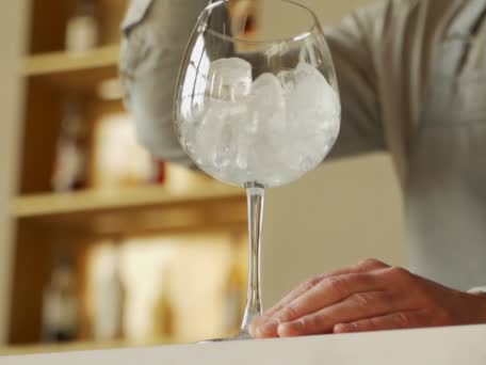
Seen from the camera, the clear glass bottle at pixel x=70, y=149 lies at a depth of 14.4 ft.
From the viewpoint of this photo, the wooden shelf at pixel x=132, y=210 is 13.7 ft away.
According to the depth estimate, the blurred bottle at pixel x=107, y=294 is 13.8 ft from the camera.
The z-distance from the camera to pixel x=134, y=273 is 14.3 ft.
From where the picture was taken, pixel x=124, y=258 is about 14.4 ft away.
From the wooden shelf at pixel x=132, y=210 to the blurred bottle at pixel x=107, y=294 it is 0.9 ft.
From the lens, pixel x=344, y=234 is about 12.5 ft away.
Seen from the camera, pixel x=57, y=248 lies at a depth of 14.4 ft.
